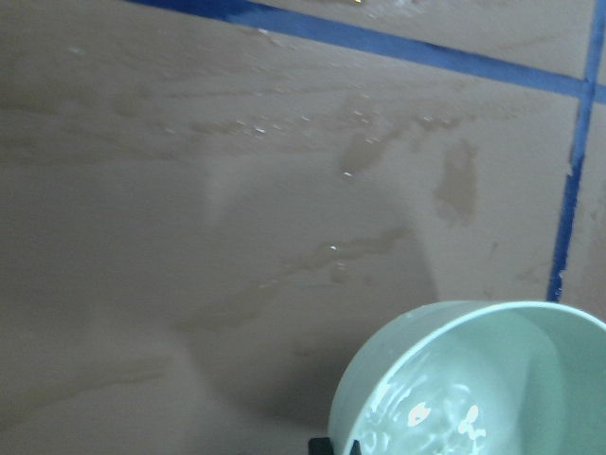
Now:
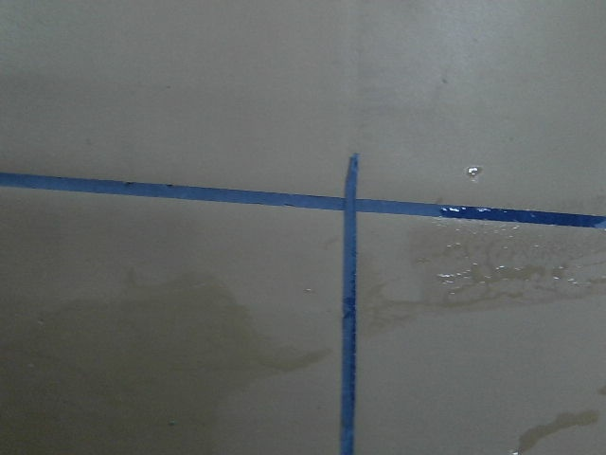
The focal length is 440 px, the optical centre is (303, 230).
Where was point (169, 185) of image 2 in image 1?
out of view
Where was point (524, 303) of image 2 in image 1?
[33, 160]
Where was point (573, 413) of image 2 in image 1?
[125, 364]
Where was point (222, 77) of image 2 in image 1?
out of view
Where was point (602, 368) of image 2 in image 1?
[197, 286]
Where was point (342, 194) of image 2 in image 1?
out of view
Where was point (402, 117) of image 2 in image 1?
out of view
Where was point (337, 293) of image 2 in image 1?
out of view
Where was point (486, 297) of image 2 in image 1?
out of view
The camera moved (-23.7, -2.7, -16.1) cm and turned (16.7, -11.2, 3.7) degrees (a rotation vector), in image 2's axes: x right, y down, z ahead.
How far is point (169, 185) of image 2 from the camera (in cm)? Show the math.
In image 1: out of view, so can't triangulate
Depth ≈ 32.4 cm
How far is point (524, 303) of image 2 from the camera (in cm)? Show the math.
In image 1: (33, 160)
Lens distortion: small
Without the rotation = (33, 160) rotated by (-16.7, 11.2, -3.7) degrees = (140, 303)
Disparity in x = 140 − 524 = -384 px
Pixels from centre = 140 − 303 = -163 px
Depth = (focal length × move right − pixels from centre × move ahead) / disparity = (440 × (-23.7) − (-163) × (-16.1)) / (-384) = (-10428 − 2624.3) / (-384) = -13052.3 / (-384) = 34.0 cm
